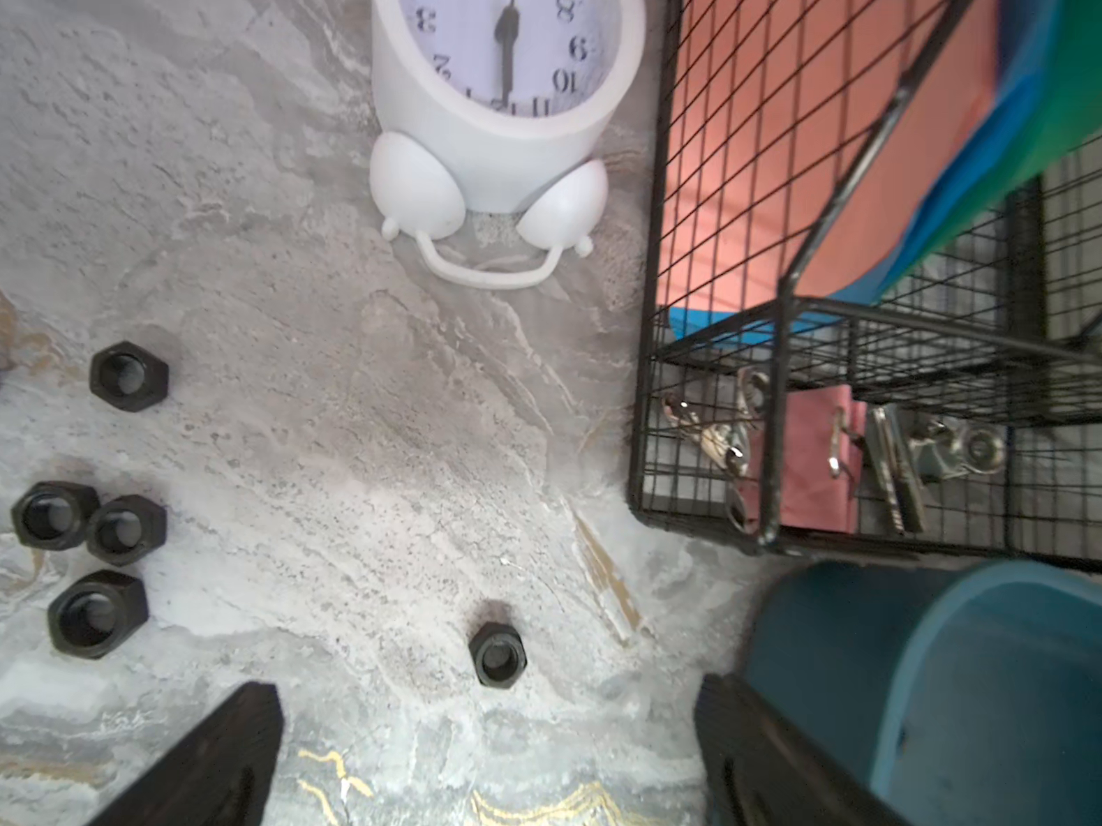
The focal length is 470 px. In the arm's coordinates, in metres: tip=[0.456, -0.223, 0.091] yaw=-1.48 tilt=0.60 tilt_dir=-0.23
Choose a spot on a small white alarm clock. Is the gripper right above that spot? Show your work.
Small white alarm clock: at (498, 79)
Spot straight below the gripper: (446, 600)
Offset right in the picture: about 0.012 m
Offset up in the picture: about 0.160 m
Picture right, in the arm's axes = (cos(yaw), sin(yaw)) = (cos(-1.48), sin(-1.48)) = (0.091, -0.996)
Picture up, in the arm's axes = (-sin(yaw), cos(yaw)) = (0.996, 0.091)
Move = offset right * picture right + offset up * picture up = 0.012 * (0.091, -0.996) + 0.160 * (0.996, 0.091) = (0.160, 0.003) m
Goal = tip + move = (0.456, -0.223) + (0.160, 0.003) = (0.616, -0.220) m
Length of the move = sqrt(0.160^2 + 0.003^2) = 0.160 m
Lined up (within 0.02 m)? 0.160 >= 0.02, so no
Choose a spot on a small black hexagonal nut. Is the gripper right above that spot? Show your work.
Small black hexagonal nut: at (98, 612)
Spot straight below the gripper: (446, 600)
Offset right in the picture: about -0.107 m
Offset up in the picture: about 0.002 m
Picture right, in the arm's axes = (cos(yaw), sin(yaw)) = (cos(-1.48), sin(-1.48)) = (0.091, -0.996)
Picture up, in the arm's axes = (-sin(yaw), cos(yaw)) = (0.996, 0.091)
Move = offset right * picture right + offset up * picture up = -0.107 * (0.091, -0.996) + 0.002 * (0.996, 0.091) = (-0.008, 0.107) m
Goal = tip + move = (0.456, -0.223) + (-0.008, 0.107) = (0.448, -0.116) m
Length of the move = sqrt((-0.008)^2 + 0.107^2) = 0.107 m
Lined up (within 0.02 m)? 0.107 >= 0.02, so no
